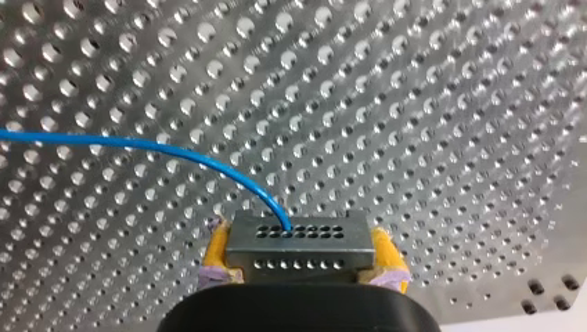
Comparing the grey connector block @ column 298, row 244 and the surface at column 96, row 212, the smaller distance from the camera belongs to the grey connector block @ column 298, row 244.
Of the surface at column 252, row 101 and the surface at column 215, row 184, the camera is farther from the surface at column 215, row 184.
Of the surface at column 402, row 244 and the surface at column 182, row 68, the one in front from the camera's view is the surface at column 182, row 68.
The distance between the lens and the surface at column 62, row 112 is 24 cm.
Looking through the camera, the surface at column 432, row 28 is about 22 cm away.
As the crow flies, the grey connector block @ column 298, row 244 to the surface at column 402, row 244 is 21 cm.
